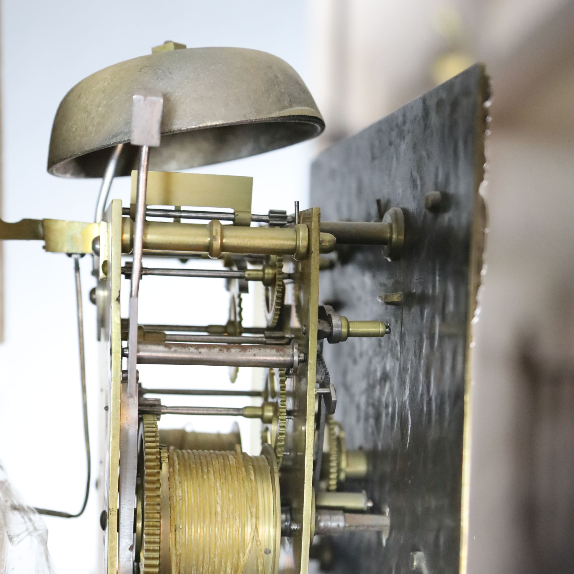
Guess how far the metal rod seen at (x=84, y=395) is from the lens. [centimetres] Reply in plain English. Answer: Measured from the camera, the metal rod seen at (x=84, y=395) is 48 centimetres away.
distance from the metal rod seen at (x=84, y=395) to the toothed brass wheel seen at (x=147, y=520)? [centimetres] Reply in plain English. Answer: The toothed brass wheel seen at (x=147, y=520) lies at a distance from the metal rod seen at (x=84, y=395) of about 12 centimetres.
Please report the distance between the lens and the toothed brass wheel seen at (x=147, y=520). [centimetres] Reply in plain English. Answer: Relative to the camera, the toothed brass wheel seen at (x=147, y=520) sits at a depth of 37 centimetres.
